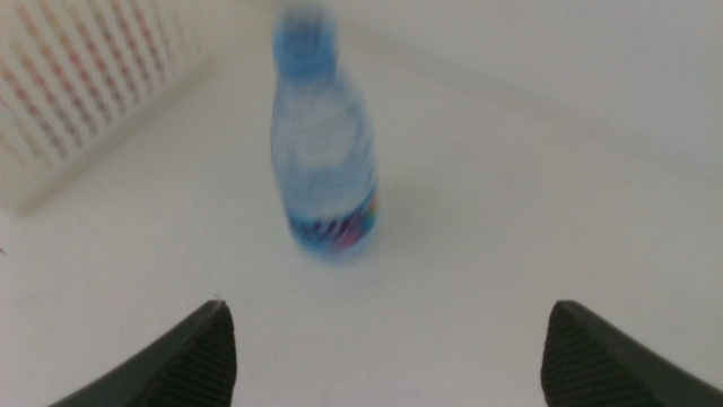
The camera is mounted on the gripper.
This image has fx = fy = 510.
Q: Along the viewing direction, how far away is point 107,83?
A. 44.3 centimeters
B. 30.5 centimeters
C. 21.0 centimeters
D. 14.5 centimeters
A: A
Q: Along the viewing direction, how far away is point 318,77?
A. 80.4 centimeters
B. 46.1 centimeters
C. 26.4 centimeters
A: C
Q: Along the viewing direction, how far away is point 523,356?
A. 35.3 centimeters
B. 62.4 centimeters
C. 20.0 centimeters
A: A
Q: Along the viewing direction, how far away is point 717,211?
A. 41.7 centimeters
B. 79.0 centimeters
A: A
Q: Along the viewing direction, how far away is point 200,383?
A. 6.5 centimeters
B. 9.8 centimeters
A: B
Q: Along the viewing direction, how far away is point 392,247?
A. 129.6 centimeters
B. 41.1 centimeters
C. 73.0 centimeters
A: B
